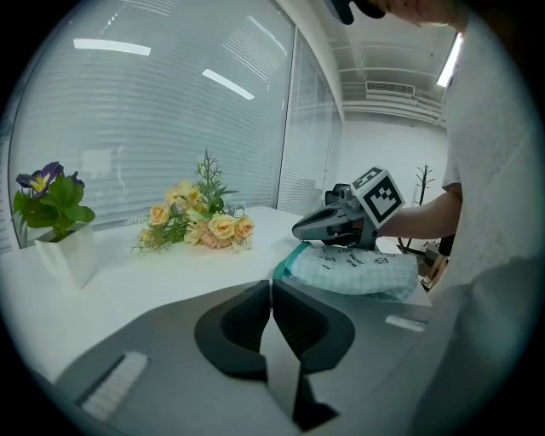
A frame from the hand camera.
> Where along the depth axis is the surface at (370, 152), counting from the camera?
78.4 inches
> Give me the difference in range between the surface at (354, 126) and the surface at (209, 153), the first being farther.
64.9 inches
> Given the surface at (348, 134) and the surface at (192, 260), return the one farther from the camera.
the surface at (348, 134)
> Verify: the surface at (273, 242) has smaller depth from the camera than the surface at (186, 184). Yes or no?
no
> Tell me how far it is between the surface at (192, 260) and the surface at (186, 184).
4.6 inches
> how far apart the surface at (273, 242) and the surface at (209, 153)
15.0 inches
